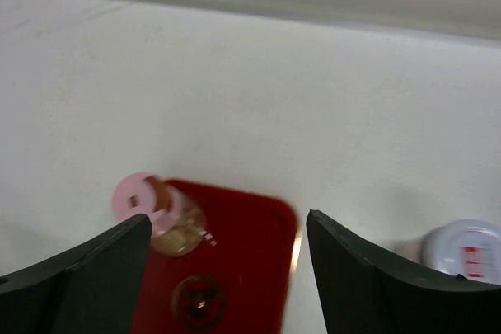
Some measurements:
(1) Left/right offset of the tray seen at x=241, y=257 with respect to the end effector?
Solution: 0.9 centimeters to the right, roughly.
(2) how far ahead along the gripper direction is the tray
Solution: The tray: 7.0 centimeters.
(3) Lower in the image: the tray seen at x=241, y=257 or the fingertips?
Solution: The tray seen at x=241, y=257 is lower in the image.
